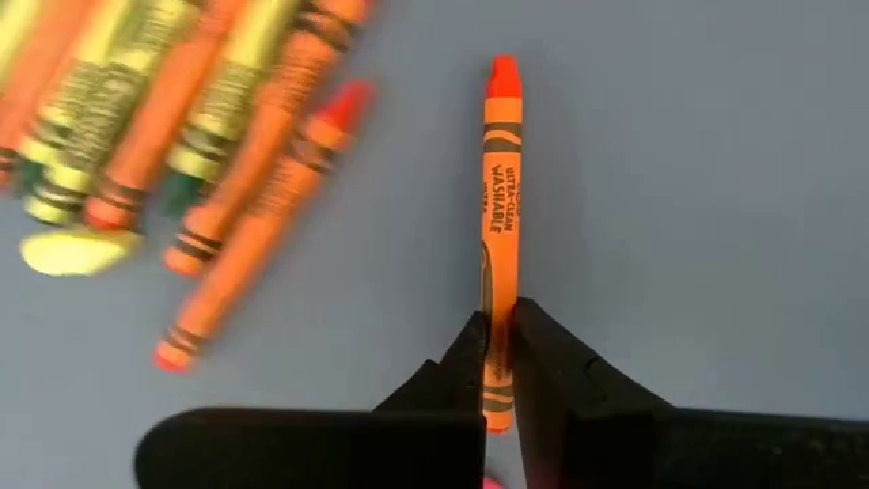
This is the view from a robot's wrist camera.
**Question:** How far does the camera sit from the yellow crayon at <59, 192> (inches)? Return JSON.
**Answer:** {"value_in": 4.1}

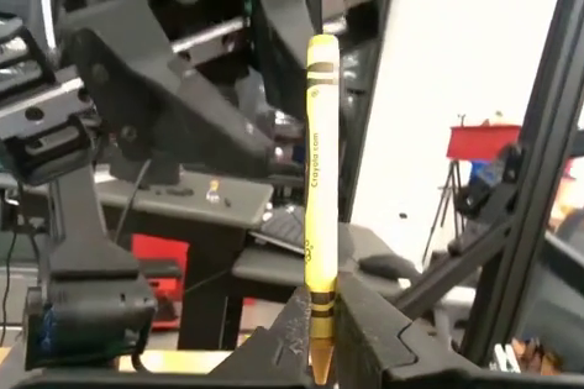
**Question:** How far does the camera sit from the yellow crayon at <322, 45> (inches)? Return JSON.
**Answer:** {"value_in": 3.7}

